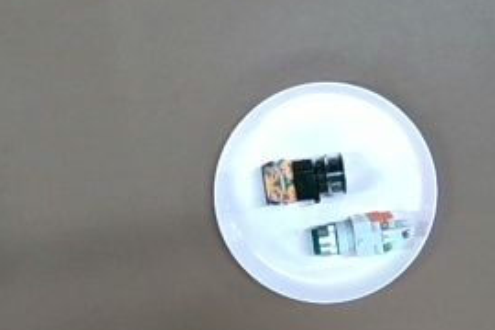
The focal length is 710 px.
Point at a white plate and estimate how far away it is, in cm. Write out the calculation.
Location: (310, 120)
Endpoints: (215, 193), (437, 193)
Size in the image = 437 - 215 = 222 px
Actual size ≈ 18.6 cm
Depth = focal length × actual size / size in the image = 710 × 18.6 / 222 = 59.5 cm
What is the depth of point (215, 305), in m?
0.623
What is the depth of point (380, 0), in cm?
58.1
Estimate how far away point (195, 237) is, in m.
0.616
